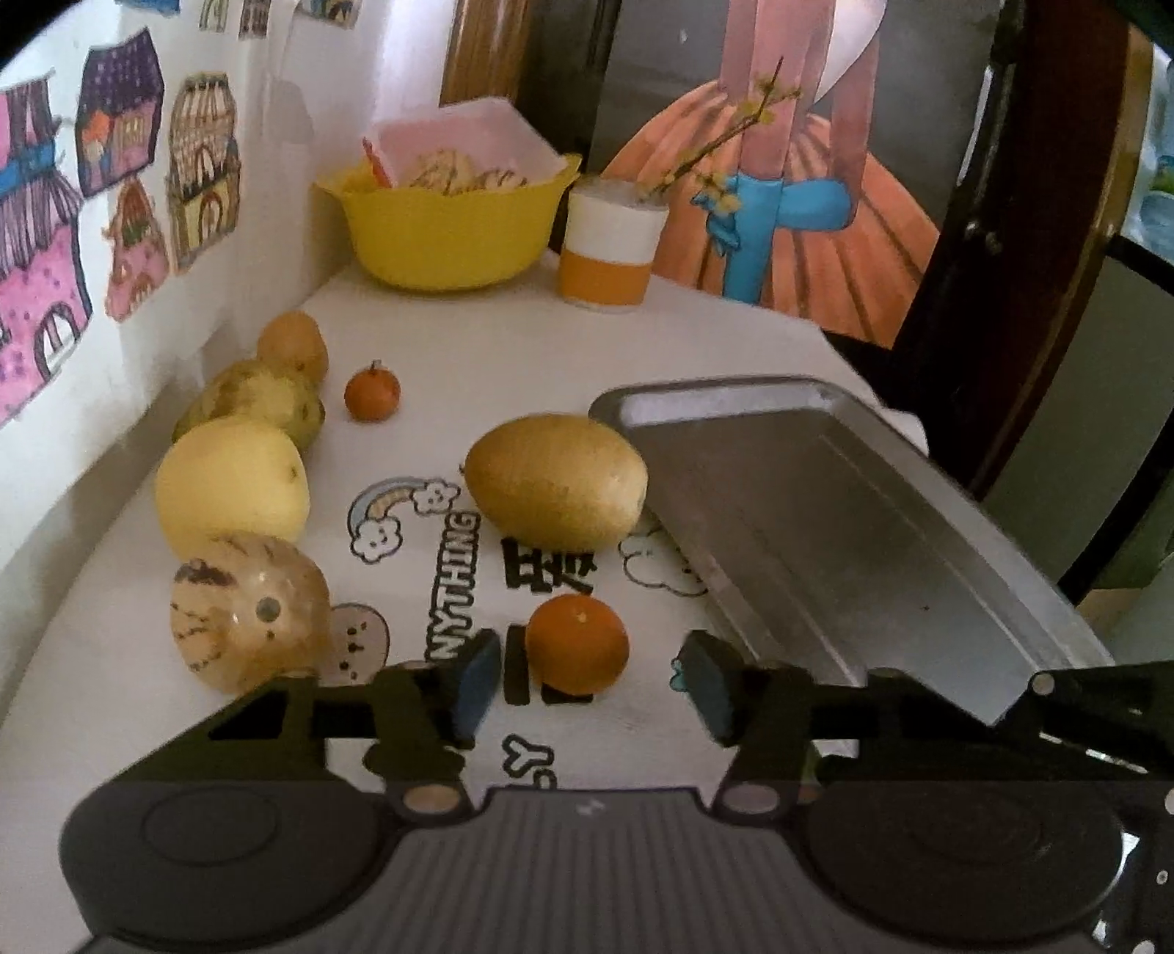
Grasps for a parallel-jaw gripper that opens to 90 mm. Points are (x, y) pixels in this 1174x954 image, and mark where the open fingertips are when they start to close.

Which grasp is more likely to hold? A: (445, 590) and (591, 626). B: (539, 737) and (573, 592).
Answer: B

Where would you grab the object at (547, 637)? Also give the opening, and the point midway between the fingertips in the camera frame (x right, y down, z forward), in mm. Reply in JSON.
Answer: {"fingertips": [[492, 640], [647, 680]], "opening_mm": 52, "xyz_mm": [-7, 48, 169]}

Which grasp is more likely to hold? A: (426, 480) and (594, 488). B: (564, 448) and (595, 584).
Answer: B

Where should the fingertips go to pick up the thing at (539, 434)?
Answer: [[437, 484], [665, 519]]

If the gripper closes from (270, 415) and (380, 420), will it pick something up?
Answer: No

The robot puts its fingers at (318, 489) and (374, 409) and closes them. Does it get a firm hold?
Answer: No

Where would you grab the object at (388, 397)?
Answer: [[317, 415], [429, 394]]

